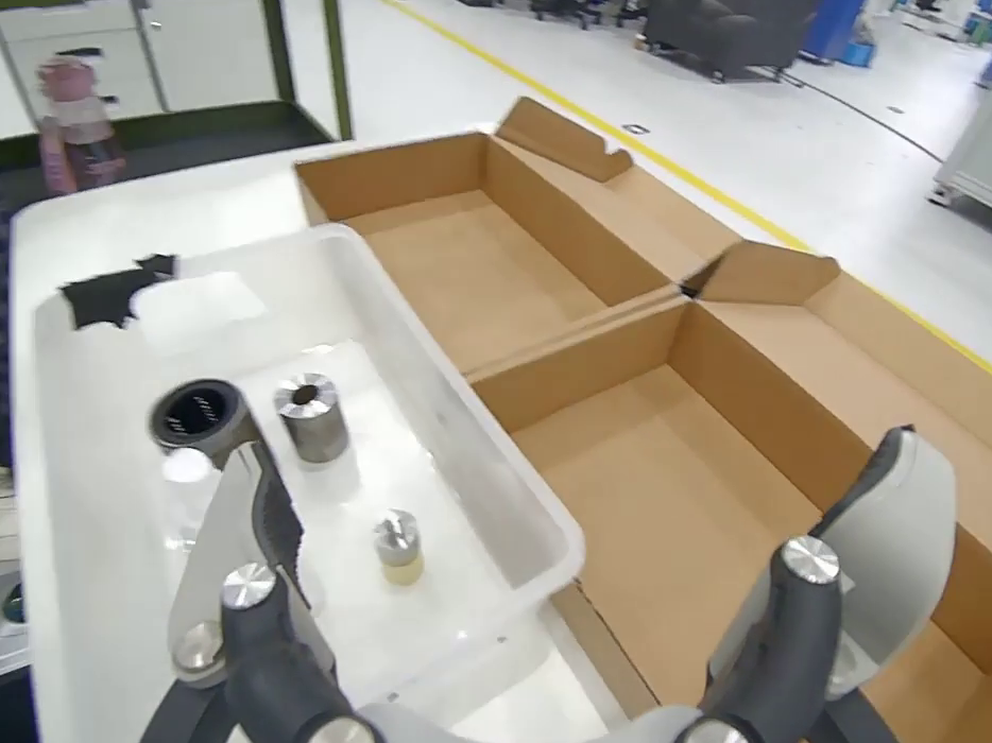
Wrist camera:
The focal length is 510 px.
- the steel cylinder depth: 31.8 centimetres
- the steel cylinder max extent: 5.7 centimetres
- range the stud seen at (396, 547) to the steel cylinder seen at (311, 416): 10.4 centimetres
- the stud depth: 27.7 centimetres
